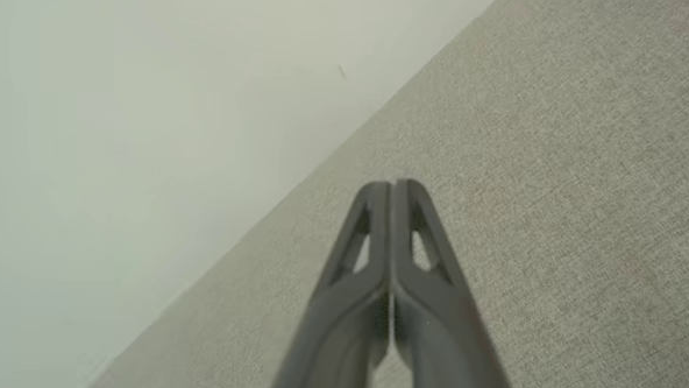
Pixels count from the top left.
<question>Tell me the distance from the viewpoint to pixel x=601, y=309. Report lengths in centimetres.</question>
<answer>20.5 centimetres</answer>
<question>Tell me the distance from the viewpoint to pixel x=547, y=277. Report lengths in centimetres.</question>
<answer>23.4 centimetres</answer>
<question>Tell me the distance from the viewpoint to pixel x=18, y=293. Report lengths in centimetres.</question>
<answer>85.1 centimetres</answer>
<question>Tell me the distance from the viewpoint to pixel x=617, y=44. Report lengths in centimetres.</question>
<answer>29.2 centimetres</answer>
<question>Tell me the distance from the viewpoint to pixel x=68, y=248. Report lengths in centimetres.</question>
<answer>80.8 centimetres</answer>
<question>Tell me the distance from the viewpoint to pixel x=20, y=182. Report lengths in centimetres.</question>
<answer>75.8 centimetres</answer>
